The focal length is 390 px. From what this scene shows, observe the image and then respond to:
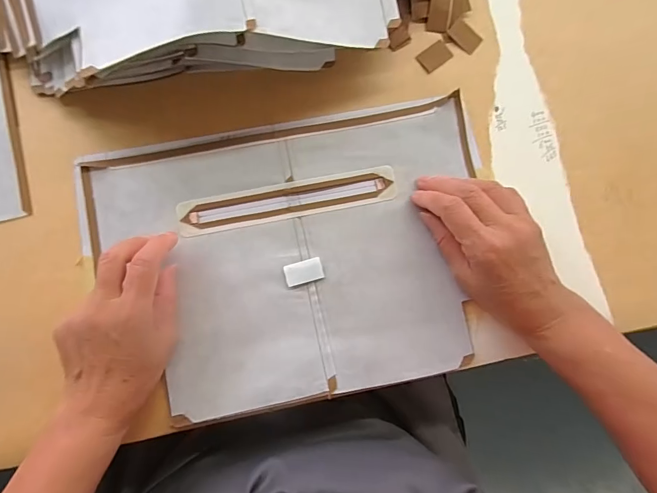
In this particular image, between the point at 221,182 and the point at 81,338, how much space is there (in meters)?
0.169

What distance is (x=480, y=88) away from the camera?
389 millimetres

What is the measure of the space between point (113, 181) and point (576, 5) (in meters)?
0.870

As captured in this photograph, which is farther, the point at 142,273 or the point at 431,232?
the point at 431,232

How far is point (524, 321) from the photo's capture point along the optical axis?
327mm

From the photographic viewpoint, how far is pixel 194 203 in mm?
338

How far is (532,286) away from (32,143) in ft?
1.458

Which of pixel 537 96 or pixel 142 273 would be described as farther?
pixel 537 96

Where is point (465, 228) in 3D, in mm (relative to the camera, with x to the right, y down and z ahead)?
(105, -14, 315)

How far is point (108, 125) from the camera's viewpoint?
34.3 centimetres

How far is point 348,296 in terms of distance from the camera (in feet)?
1.133

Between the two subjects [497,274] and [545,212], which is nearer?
[497,274]

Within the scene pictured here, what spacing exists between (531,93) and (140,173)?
0.374 meters

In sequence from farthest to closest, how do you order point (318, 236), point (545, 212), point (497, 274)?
1. point (545, 212)
2. point (318, 236)
3. point (497, 274)

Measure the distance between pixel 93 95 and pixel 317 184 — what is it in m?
0.226

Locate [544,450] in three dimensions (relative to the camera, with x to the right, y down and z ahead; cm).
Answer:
(29.4, 28.2, 56.6)

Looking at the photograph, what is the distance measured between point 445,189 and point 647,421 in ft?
0.716

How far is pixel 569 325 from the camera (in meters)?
0.321

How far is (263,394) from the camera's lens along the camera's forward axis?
12.44 inches

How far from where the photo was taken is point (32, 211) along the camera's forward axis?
31.7cm

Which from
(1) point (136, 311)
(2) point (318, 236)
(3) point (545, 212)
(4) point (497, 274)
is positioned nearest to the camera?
(1) point (136, 311)

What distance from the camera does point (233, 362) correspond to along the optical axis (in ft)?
1.053

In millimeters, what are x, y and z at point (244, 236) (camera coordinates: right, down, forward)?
(-76, -8, 339)
